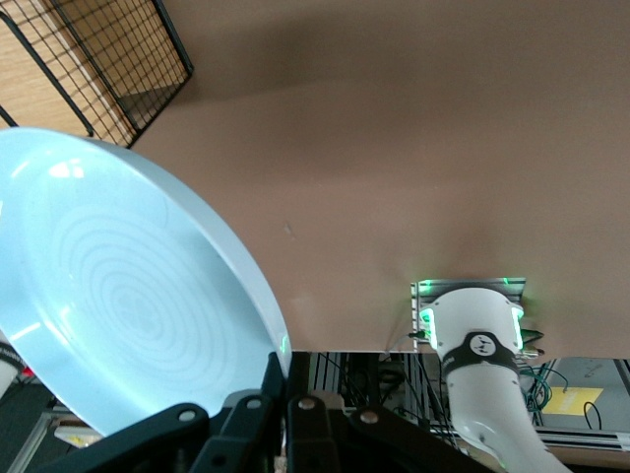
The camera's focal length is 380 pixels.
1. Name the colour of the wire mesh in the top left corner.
Black
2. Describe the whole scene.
A shiny light blue plate fills much of the left side, next to a black gripper at the bottom edge. Behind it is a plain brown tabletop with a black wire basket at the top left. At the lower right, a white robot arm with glowing green lights stands near cables and a yellow patch.
3. From this vantage point, how far off is the basket at [109, 60] in cm? Answer in JSON.
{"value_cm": 35.7}
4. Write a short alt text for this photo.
A light blue plate at a robot's gripper above a brown table, with a white robot arm in the background.
